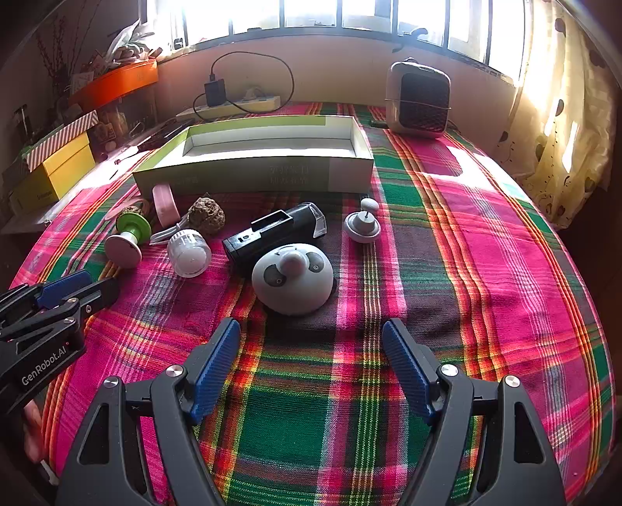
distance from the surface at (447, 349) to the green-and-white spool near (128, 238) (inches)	8
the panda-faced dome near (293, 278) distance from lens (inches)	5
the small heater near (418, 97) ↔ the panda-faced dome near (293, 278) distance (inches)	14
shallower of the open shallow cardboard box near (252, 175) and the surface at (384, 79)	open shallow cardboard box near (252, 175)
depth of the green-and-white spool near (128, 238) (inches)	5
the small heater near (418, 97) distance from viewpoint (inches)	11
